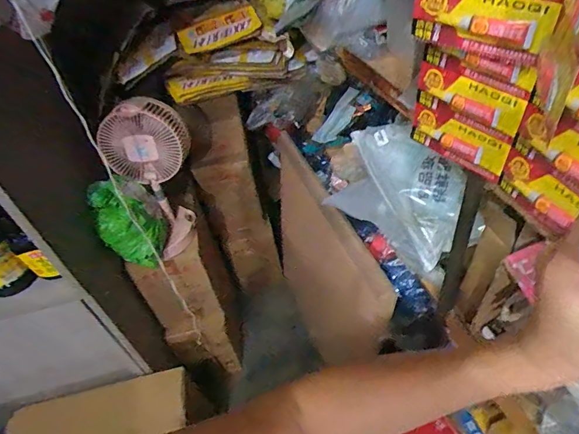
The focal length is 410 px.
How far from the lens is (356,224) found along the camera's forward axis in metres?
0.97

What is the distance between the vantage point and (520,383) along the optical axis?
262 mm

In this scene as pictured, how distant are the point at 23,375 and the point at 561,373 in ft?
3.87

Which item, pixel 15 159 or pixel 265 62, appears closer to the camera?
pixel 15 159

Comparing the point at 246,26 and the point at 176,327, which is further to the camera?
the point at 176,327

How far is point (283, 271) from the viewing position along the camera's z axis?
166.3cm

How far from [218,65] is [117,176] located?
379mm

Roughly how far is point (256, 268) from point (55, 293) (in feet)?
2.69

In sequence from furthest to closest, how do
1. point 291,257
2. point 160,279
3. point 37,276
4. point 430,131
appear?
point 291,257 → point 160,279 → point 37,276 → point 430,131

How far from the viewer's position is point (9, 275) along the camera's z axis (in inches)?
35.57

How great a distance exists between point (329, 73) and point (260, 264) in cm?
83.9

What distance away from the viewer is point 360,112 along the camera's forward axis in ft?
3.29

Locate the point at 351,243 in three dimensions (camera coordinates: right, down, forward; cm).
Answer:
(14.8, 6.3, 96.2)

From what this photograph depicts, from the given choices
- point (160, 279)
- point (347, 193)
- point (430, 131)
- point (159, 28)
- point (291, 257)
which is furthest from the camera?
point (291, 257)

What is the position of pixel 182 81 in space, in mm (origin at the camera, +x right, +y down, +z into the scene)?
(-269, -345, 1065)

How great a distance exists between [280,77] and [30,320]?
2.756 feet

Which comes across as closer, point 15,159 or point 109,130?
point 15,159

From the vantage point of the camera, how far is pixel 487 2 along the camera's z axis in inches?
12.82

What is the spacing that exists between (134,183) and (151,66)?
0.29 m

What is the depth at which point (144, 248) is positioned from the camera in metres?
1.01

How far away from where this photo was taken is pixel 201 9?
1.07m

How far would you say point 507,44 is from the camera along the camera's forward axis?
33.1 cm

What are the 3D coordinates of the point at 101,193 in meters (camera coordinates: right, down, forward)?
(-0.432, -0.055, 0.985)
